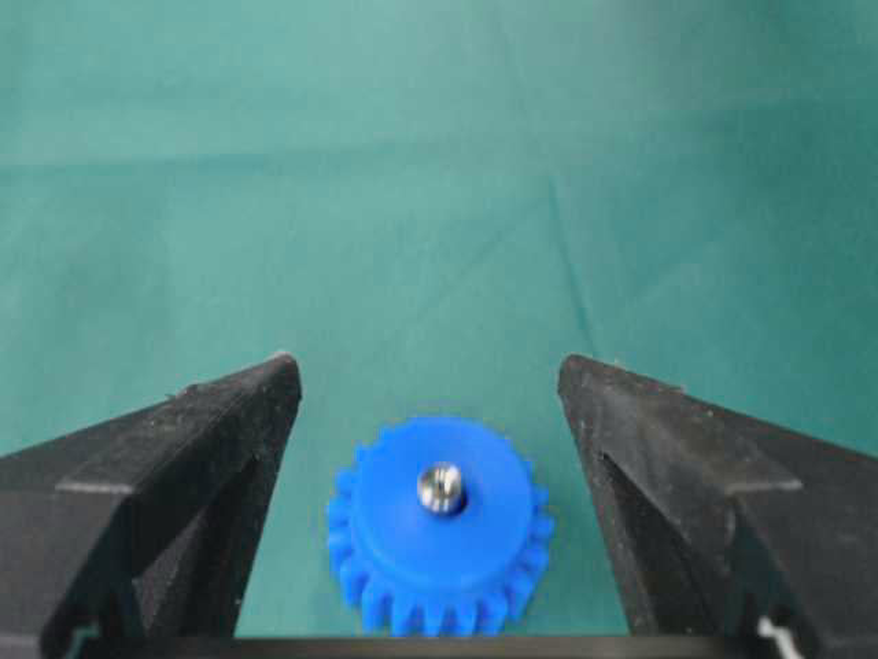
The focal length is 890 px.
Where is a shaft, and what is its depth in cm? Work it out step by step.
Pixel: (439, 488)
Endpoints: (435, 464), (445, 517)
Span in the image = sqrt((445 - 435)**2 + (517 - 464)**2) = 54 px
Real span ~ 1.4 cm
Distance = focal length * real span / span in the image = 890 * 1.4 / 54 = 23.1 cm
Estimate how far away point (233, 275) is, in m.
0.333
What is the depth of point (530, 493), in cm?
24.6
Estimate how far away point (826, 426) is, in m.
0.314
